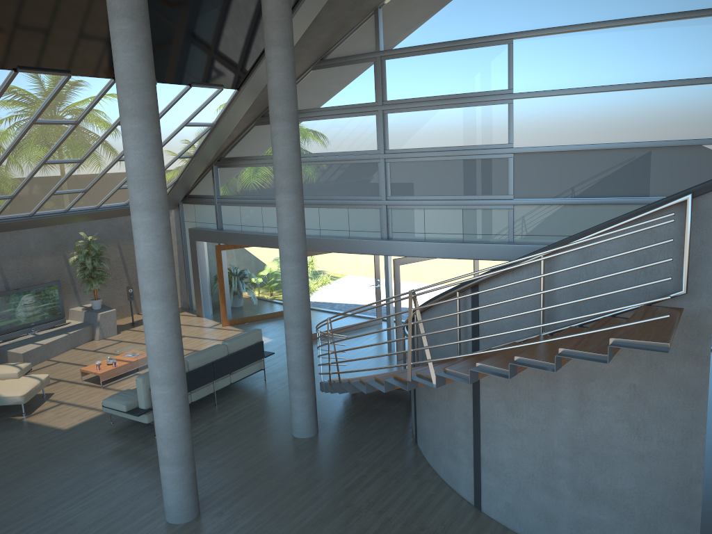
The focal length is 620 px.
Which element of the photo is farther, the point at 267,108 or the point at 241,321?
the point at 241,321

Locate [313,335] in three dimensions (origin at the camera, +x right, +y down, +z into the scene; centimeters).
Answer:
(-91, 149, 1339)

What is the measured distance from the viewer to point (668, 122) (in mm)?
9495

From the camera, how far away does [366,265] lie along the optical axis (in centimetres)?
1397

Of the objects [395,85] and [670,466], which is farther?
[395,85]

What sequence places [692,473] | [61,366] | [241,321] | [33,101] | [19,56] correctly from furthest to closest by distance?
[241,321]
[61,366]
[33,101]
[19,56]
[692,473]

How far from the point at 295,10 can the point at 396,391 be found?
21.1ft

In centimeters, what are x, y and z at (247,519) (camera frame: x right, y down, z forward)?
(-120, 280, 686)

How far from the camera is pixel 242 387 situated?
10804 millimetres

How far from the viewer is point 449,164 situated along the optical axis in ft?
36.5

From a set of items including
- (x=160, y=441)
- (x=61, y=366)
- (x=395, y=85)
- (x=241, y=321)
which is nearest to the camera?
(x=160, y=441)

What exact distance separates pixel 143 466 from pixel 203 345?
533 cm

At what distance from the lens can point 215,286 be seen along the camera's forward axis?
17.4 metres

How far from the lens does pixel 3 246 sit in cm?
1334

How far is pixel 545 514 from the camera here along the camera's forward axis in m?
6.05

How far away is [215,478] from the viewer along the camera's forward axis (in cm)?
776

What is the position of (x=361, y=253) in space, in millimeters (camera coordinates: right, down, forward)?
(102, -266, 12099)

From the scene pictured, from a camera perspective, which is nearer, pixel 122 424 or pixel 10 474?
pixel 10 474

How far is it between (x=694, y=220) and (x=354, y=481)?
484 cm

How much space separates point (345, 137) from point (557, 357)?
865cm

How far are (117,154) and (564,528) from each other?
9.99 metres

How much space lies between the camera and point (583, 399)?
18.3 feet

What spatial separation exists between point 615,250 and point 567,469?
7.03 ft
